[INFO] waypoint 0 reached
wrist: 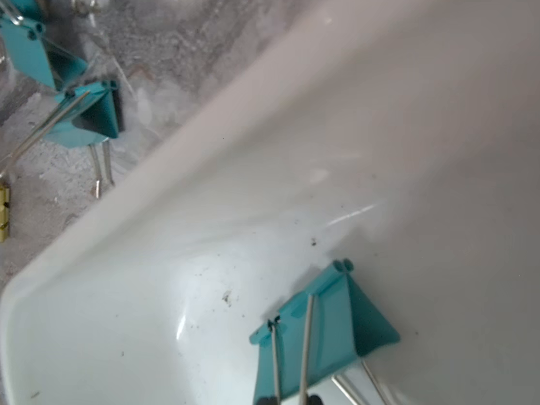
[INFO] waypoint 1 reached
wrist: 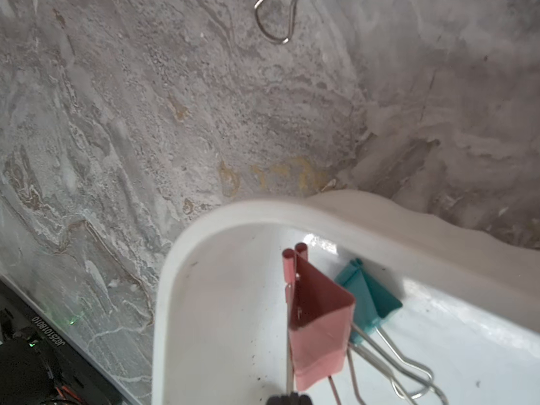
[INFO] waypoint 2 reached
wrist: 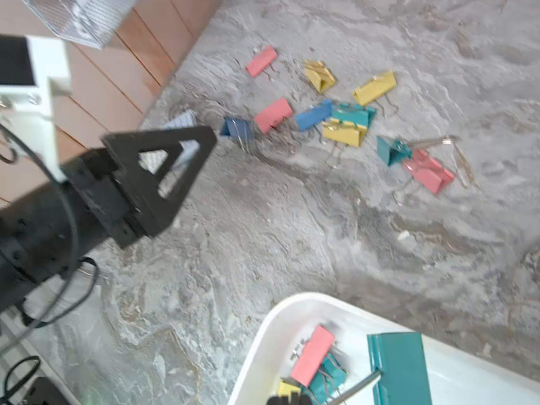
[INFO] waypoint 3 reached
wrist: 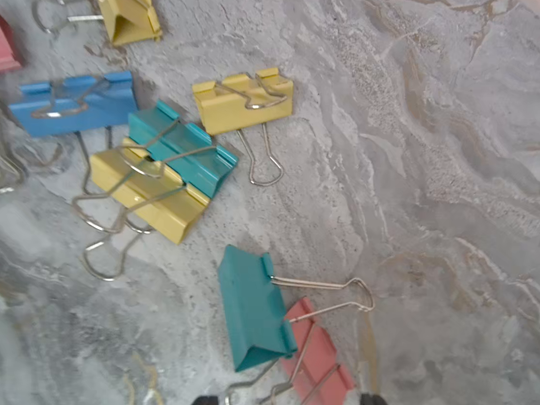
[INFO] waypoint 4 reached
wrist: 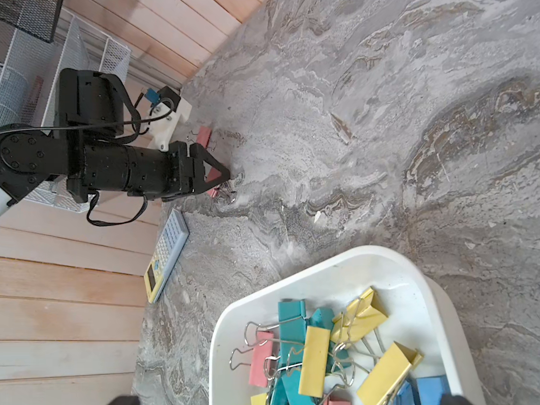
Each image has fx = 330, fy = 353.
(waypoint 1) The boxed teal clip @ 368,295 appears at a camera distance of 12.8 centimeters.
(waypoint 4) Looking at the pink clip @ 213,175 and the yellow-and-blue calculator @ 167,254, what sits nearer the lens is the pink clip.
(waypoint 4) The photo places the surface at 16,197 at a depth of 34.5 centimeters.
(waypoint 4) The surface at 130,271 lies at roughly 78.3 centimeters from the camera.
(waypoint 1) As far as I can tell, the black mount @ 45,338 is 30.4 centimeters from the camera.
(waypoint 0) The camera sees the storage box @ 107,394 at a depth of 12.6 centimeters.
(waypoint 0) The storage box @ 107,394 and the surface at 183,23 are 13.7 centimeters apart.
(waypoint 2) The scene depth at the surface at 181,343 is 38.6 centimeters.
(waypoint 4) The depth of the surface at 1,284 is 63.8 centimeters.
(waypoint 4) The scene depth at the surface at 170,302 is 60.6 centimeters.
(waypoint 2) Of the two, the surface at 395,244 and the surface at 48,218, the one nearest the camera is the surface at 48,218.
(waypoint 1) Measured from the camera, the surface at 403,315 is 12.6 centimeters away.
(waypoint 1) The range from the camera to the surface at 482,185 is 10.6 centimeters.
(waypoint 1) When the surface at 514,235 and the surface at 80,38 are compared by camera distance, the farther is the surface at 80,38.
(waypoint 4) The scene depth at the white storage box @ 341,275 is 25.3 centimeters.
